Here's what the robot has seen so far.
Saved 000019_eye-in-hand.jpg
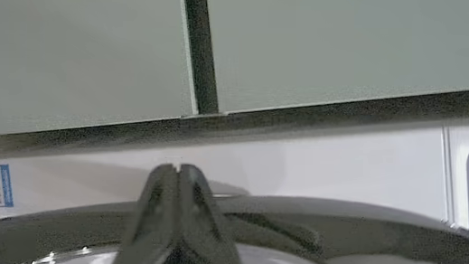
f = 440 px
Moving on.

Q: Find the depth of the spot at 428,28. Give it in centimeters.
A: About 43.8 centimetres.
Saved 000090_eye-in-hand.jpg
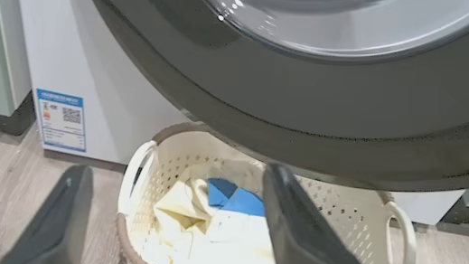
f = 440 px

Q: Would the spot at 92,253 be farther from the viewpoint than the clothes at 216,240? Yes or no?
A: Yes.
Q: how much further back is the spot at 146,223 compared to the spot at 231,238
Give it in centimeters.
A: About 9.5 centimetres.
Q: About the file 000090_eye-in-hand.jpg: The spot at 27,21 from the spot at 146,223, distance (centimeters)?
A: About 28.5 centimetres.
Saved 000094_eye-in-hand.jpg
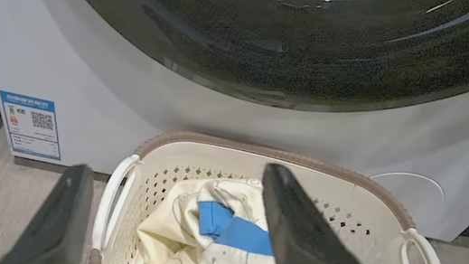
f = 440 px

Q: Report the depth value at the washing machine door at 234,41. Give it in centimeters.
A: About 37.5 centimetres.
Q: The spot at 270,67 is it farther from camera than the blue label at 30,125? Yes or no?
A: No.
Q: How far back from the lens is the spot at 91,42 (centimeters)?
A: About 41.8 centimetres.
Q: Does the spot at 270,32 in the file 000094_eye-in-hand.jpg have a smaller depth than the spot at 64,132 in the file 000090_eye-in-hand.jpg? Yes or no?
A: Yes.
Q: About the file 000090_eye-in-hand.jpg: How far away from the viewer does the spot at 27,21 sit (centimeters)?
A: About 49.8 centimetres.
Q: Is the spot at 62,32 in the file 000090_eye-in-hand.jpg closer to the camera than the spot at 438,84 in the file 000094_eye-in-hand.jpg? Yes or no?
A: No.
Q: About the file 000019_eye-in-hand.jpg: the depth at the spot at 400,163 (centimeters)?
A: About 45.9 centimetres.
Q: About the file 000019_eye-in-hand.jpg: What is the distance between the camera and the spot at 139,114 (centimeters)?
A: About 53.9 centimetres.
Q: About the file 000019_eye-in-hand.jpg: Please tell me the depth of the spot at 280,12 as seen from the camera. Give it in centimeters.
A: About 47.5 centimetres.
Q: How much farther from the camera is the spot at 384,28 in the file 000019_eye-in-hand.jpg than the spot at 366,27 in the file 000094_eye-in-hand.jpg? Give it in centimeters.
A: 8.5 centimetres.
